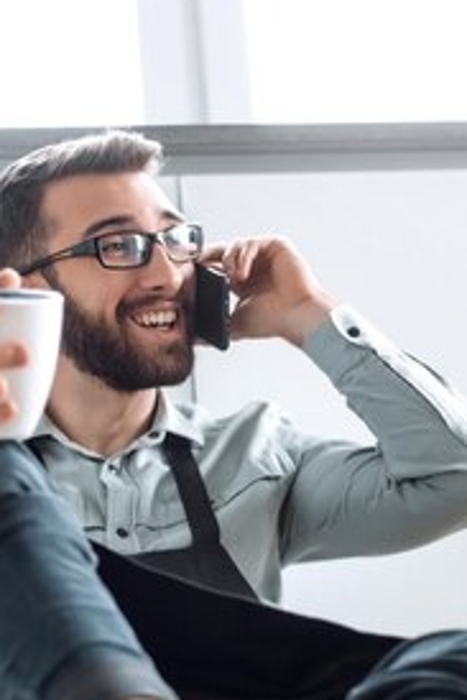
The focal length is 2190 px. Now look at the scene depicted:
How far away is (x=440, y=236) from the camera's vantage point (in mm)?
2321

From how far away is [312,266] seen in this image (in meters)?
2.29

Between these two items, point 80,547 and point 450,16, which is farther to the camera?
point 450,16

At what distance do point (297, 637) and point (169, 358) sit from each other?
499 mm

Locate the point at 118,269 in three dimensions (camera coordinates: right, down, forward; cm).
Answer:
(-10, -7, 200)

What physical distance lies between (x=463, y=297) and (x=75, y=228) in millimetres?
488

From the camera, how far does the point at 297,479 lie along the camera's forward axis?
2.02 metres

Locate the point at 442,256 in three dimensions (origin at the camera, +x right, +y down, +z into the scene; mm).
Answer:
(221, -98, 2319)

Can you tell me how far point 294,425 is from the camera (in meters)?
2.23

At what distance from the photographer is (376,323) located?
229 centimetres

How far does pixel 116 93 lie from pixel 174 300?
117cm

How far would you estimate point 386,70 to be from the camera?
325 centimetres

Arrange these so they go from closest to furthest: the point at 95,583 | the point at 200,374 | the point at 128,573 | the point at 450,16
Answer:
the point at 95,583 → the point at 128,573 → the point at 200,374 → the point at 450,16

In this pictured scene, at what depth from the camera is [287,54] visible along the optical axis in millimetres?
3183

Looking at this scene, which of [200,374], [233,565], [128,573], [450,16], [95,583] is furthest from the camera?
[450,16]

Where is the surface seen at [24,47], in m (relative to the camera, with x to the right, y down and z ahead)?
(-0.29, -0.42, 3.11)

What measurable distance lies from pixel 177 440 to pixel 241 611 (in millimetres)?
487

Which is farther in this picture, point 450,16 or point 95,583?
point 450,16

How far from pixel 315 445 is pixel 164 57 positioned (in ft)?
3.90

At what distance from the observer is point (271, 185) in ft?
7.52

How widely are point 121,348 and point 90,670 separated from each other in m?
0.83

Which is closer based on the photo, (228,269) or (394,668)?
(394,668)

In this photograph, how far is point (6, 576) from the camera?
1.25 m
